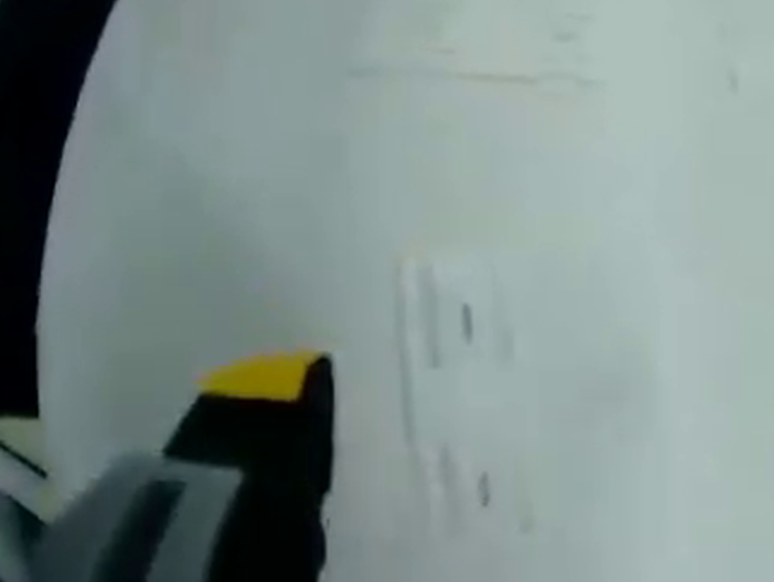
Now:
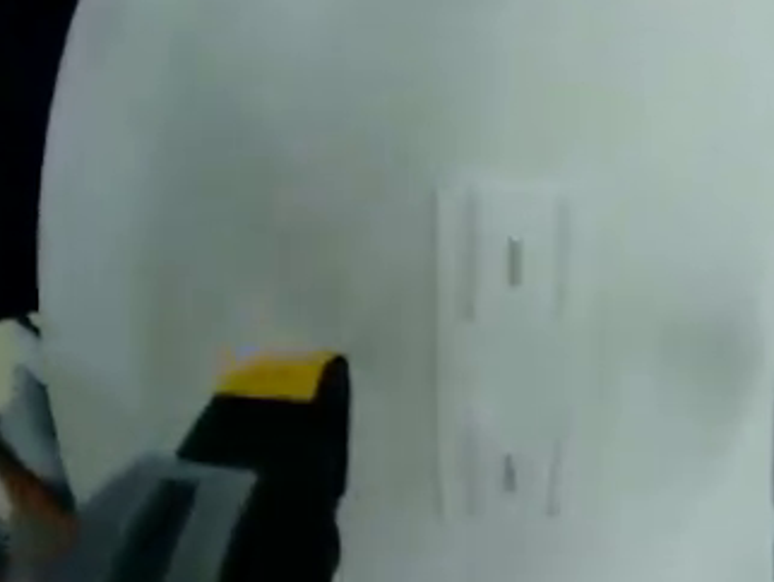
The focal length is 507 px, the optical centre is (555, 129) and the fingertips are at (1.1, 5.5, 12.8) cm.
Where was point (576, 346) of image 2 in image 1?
[522, 383]
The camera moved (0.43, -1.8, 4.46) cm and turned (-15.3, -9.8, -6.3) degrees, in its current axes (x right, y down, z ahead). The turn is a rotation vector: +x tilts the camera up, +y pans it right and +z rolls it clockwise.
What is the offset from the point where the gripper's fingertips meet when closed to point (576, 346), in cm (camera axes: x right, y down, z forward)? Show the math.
Match in image 1: (522, 383)
Lens distortion: too large to triangulate
Depth by eye ≈ 12.6 cm
Right of the camera ≈ 0.5 cm
Down from the camera ≈ 5.8 cm
Offset = (right, down, depth) - fingertips = (0.5, 5.8, 12.6) - (1.1, 5.5, 12.8) = (-0.6, 0.3, -0.2) cm
Would the fingertips close on that exact spot? yes
